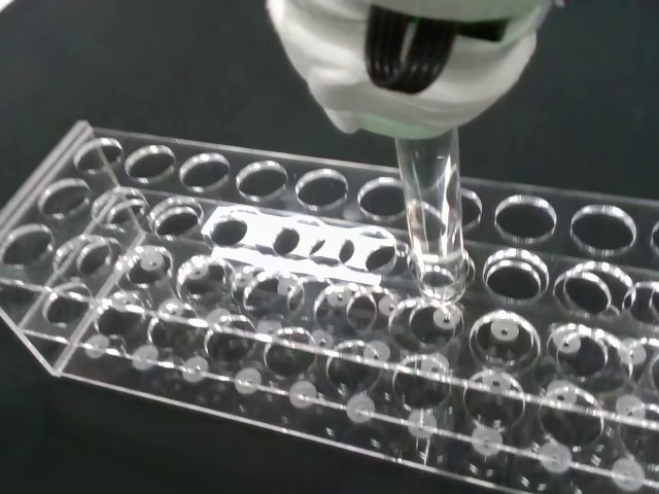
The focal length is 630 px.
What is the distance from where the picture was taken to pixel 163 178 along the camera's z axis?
0.791ft

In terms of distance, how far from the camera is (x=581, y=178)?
1.022 ft

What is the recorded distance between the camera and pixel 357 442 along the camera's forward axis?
0.237m

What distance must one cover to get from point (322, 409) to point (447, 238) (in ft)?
0.311

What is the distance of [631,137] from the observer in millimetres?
327

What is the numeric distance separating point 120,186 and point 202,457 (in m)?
0.108

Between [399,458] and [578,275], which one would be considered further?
[399,458]

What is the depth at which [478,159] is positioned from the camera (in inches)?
12.88

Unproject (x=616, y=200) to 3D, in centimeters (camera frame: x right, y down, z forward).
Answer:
(9.3, -1.6, 20.8)

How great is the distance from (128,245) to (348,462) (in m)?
0.115

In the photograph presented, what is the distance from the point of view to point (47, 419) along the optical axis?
256 millimetres

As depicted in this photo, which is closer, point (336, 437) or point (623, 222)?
point (623, 222)

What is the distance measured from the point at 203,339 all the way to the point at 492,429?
11.6 centimetres

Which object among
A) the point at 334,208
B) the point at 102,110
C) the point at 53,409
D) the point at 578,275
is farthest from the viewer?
the point at 102,110

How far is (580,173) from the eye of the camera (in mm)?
314

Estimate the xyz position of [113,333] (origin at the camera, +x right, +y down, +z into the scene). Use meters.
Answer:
(-0.085, 0.034, 0.246)

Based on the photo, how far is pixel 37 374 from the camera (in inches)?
10.64
